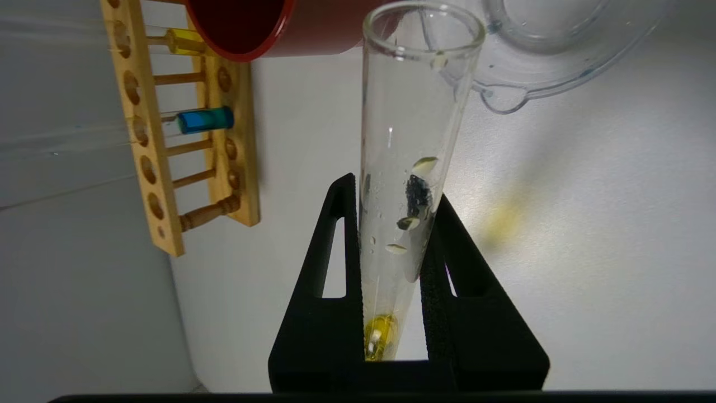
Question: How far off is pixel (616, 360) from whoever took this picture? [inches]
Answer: 7.4 in.

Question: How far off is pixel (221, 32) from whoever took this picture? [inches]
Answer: 6.9 in.

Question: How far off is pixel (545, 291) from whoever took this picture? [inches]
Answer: 7.9 in.

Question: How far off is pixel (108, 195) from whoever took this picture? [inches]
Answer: 17.7 in.

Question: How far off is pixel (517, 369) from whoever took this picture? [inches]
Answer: 2.5 in.

